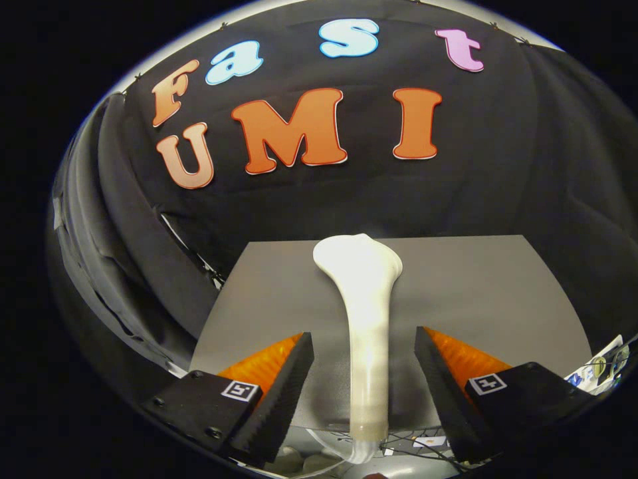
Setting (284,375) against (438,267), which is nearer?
(284,375)

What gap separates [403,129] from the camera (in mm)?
617

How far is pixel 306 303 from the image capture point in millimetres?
279

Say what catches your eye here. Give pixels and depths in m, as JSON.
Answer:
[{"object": "white garment steamer", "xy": [367, 332], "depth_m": 0.194}]

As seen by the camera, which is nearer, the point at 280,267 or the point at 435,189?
the point at 280,267

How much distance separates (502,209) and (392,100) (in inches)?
30.03

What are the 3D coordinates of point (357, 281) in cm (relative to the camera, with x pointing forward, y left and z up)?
(24.8, -4.5, -5.6)

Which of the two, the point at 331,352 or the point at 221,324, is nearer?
the point at 331,352

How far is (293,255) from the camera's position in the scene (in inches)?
14.36

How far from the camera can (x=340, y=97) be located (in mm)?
562

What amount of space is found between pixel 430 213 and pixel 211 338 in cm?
91.1

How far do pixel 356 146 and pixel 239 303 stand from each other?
65.5cm

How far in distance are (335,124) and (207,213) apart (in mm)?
728

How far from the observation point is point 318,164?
29.25 inches

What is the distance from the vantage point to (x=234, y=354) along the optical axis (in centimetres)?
22.5

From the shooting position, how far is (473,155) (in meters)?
0.627

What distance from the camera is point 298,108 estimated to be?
59.7 centimetres

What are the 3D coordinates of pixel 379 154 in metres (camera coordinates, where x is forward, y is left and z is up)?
(0.694, -0.198, 0.347)
